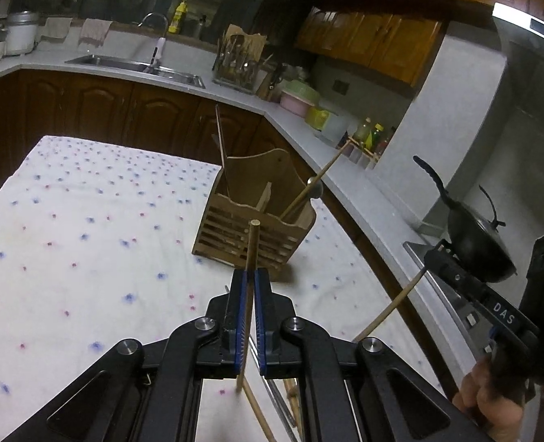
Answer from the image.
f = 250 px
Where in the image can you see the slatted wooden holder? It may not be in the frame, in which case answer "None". (227, 214)
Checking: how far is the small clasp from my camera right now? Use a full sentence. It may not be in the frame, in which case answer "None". None
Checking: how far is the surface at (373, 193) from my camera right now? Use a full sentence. The camera is separated from the surface at (373, 193) by 92.1 centimetres.
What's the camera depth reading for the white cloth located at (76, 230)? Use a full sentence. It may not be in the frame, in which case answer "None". As far as I can tell, the white cloth located at (76, 230) is 29.0 centimetres from the camera.
